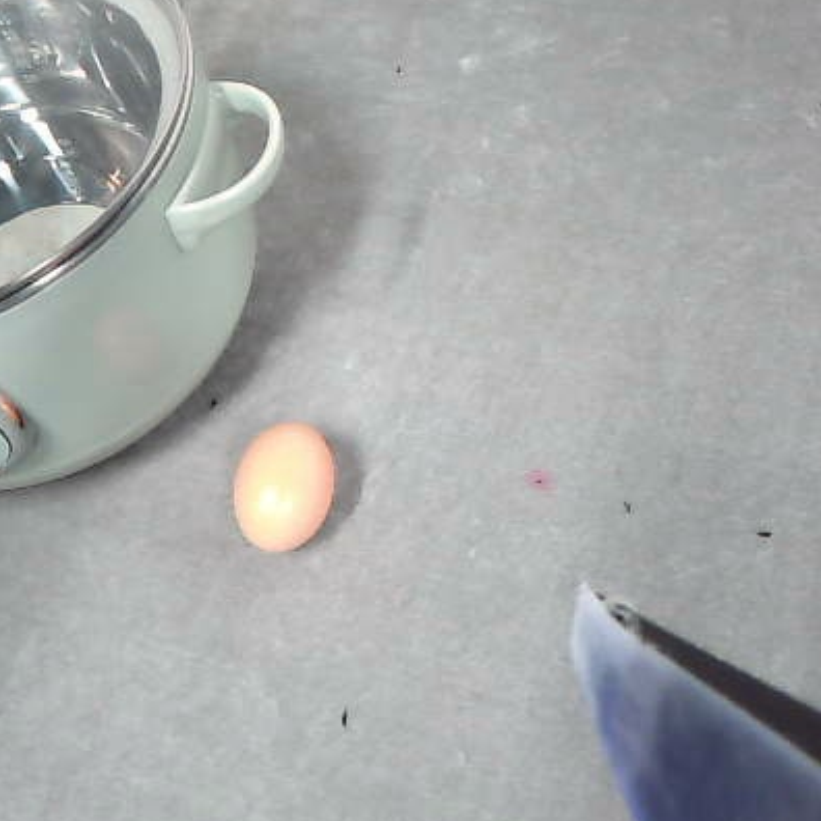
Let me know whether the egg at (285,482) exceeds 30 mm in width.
yes
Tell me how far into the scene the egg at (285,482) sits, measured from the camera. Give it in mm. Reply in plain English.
It's about 389 mm away.
